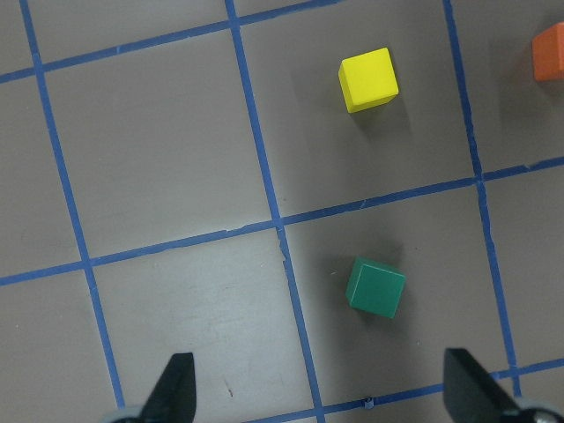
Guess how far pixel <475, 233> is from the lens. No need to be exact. 48 centimetres
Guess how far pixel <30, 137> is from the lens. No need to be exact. 49 centimetres
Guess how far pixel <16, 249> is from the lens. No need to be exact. 50 centimetres
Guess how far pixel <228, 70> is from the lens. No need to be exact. 48 centimetres
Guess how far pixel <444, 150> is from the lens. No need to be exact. 48 centimetres
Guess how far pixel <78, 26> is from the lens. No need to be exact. 48 centimetres
